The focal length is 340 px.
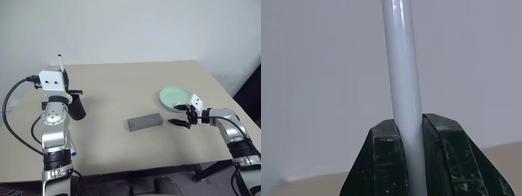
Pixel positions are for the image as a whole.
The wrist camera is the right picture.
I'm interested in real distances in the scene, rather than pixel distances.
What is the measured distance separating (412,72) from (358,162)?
3.1 cm

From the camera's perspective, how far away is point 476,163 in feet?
0.231

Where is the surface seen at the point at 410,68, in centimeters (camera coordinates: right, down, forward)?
(0.5, -0.8, 9.2)

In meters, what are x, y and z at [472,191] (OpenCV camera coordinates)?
(0.015, 0.018, 0.064)

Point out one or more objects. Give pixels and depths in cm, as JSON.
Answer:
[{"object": "white marker", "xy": [402, 85], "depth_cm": 9.2}]

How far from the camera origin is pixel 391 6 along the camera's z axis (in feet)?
0.305

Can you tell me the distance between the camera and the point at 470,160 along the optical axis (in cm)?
7.1

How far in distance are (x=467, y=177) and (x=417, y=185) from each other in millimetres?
20

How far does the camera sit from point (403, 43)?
9.3 cm

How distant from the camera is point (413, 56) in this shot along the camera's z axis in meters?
0.093

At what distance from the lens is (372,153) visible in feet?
0.244

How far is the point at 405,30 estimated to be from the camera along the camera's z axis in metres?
0.093

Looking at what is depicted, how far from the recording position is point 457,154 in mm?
72
